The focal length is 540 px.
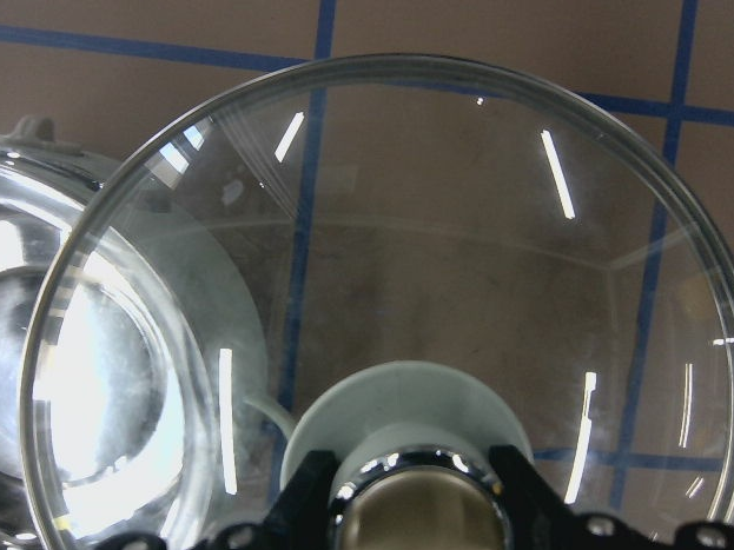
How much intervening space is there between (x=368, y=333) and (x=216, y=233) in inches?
4.46

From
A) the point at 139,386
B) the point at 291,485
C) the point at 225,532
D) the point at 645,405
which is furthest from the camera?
the point at 645,405

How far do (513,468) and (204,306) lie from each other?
0.382 feet

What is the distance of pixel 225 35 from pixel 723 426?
33.5 cm

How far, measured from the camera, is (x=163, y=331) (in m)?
0.189

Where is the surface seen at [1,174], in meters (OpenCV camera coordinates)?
(-0.148, -0.041, 0.221)

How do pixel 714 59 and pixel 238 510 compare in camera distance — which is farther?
pixel 714 59

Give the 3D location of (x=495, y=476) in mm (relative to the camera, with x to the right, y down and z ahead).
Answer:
(30, 47, 128)

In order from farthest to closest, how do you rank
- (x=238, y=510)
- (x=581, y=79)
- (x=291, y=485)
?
(x=581, y=79), (x=238, y=510), (x=291, y=485)

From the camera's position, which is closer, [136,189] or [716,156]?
[136,189]

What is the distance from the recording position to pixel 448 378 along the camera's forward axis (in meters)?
0.147

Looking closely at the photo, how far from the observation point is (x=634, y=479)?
37.5 cm

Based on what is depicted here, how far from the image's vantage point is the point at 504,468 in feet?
0.462

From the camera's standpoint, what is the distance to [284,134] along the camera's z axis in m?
0.175

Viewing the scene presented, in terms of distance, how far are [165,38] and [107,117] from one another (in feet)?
0.202

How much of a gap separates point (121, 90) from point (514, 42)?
25.3 cm

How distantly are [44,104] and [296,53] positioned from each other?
0.162 metres

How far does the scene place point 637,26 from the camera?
0.355m

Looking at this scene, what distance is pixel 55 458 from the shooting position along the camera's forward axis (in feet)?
0.575

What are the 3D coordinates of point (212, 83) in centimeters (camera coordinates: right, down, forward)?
(-9.8, -12.2, 34.4)

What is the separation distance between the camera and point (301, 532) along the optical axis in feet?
0.369

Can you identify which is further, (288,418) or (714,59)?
(714,59)

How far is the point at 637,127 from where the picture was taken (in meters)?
0.361
